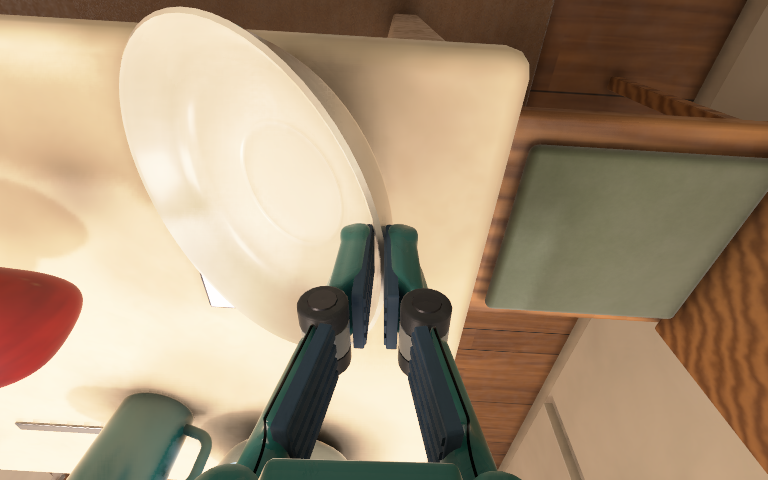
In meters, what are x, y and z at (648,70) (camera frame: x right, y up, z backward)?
(0.657, 0.421, -0.868)

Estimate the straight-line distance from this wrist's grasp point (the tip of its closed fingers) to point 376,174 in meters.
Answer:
0.038

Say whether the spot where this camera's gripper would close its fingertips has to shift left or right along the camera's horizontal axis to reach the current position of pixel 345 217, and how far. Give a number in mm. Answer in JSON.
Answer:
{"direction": "left", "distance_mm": 19}

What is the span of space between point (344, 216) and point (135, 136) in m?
0.131

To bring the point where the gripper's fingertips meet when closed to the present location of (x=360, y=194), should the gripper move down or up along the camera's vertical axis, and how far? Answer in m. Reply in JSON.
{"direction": "up", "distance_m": 0.034}

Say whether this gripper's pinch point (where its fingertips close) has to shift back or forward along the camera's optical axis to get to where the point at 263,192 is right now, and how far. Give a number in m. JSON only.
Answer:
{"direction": "forward", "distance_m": 0.088}

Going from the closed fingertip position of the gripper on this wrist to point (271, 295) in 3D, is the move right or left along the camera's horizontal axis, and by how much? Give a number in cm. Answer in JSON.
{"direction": "left", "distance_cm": 7.6}

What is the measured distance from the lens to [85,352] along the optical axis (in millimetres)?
351

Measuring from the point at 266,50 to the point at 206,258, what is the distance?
6.70 inches

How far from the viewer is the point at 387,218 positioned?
0.474ft

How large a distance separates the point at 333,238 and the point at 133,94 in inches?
5.07

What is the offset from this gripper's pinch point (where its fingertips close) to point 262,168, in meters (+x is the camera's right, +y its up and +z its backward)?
(-0.072, 0.055, -0.077)

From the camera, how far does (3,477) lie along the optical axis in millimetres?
1817

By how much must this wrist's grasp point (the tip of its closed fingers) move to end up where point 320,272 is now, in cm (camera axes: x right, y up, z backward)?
(-3.9, -1.0, -8.9)

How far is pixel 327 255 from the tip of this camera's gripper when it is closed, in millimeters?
87

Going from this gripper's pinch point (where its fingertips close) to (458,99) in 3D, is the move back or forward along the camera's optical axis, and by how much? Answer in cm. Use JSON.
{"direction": "forward", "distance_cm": 6.7}

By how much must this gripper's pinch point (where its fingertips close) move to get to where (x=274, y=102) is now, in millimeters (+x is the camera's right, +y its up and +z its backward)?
(-53, 80, -39)

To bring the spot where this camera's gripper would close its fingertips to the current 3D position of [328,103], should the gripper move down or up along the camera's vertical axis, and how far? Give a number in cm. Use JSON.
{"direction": "up", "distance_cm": 6.0}

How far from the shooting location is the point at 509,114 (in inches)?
8.17

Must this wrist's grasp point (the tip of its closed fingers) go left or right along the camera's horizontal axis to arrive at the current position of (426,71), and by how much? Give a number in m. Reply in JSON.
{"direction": "right", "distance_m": 0.026}
